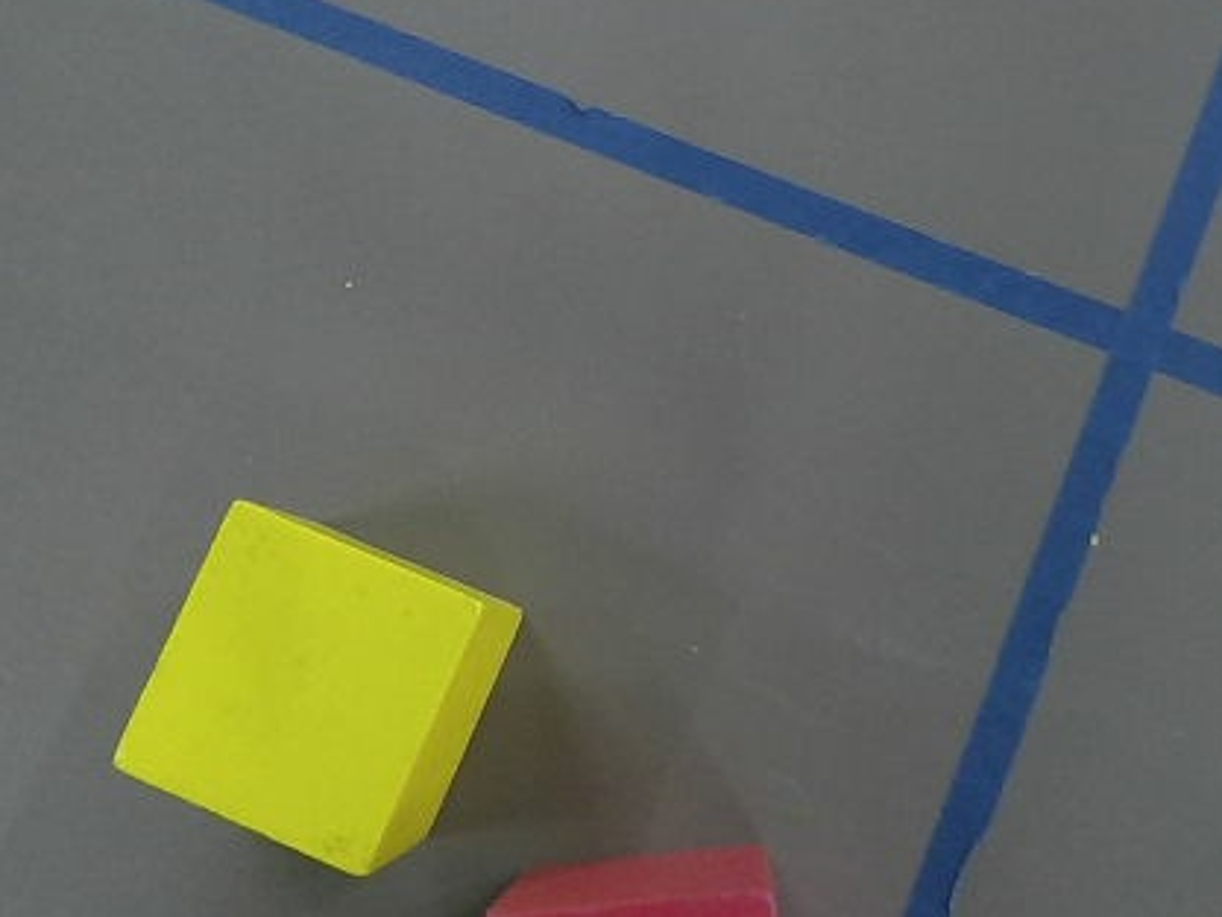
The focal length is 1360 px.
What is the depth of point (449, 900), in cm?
26.4
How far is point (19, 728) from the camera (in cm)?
27.5
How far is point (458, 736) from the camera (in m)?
0.247
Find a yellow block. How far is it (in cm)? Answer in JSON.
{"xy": [323, 678], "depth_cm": 22.1}
